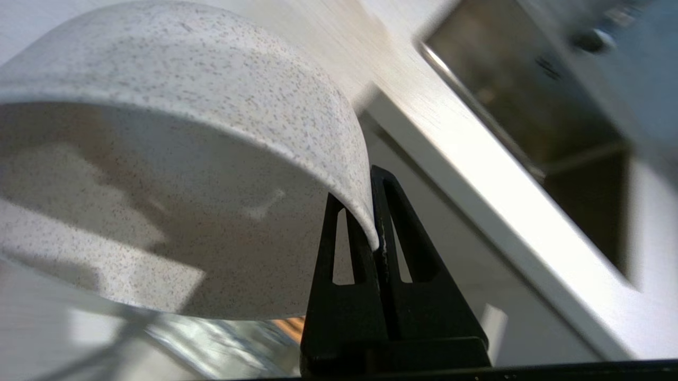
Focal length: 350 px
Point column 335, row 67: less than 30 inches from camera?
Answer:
Yes
